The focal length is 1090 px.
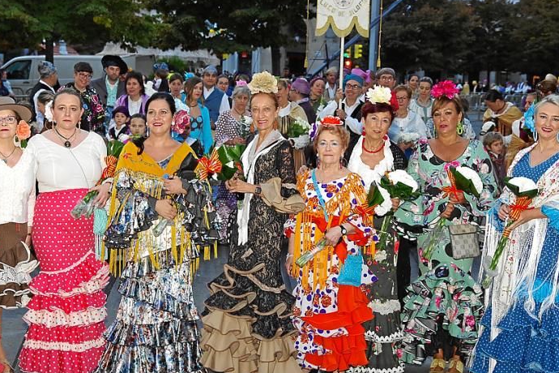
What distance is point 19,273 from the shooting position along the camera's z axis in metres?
7.29

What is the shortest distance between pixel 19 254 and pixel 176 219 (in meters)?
1.10

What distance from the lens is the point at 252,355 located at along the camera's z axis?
745 cm

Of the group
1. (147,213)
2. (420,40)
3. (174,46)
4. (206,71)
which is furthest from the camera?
(420,40)

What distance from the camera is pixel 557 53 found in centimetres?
5647

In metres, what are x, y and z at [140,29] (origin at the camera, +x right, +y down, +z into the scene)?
(-3.75, -4.24, 29.47)

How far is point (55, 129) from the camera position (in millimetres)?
7354

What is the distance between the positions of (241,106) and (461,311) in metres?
5.55

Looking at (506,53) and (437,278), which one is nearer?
(437,278)

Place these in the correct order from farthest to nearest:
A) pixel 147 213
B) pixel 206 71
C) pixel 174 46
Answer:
pixel 174 46 → pixel 206 71 → pixel 147 213

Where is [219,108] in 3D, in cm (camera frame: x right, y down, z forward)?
(-90, -116, 1624)

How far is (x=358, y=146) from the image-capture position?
25.4 feet

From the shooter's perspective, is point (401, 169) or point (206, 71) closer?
point (401, 169)

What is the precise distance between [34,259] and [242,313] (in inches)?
58.3

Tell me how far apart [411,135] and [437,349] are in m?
4.42

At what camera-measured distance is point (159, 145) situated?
7301 millimetres

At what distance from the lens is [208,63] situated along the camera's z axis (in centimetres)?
4771

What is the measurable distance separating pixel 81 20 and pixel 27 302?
2184 cm

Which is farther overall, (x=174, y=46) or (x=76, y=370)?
(x=174, y=46)

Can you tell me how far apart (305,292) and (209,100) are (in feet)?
30.4

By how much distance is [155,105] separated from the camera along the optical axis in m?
7.22

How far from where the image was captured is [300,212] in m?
7.32

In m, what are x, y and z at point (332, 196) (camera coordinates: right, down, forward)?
(0.35, 0.07, 7.21)
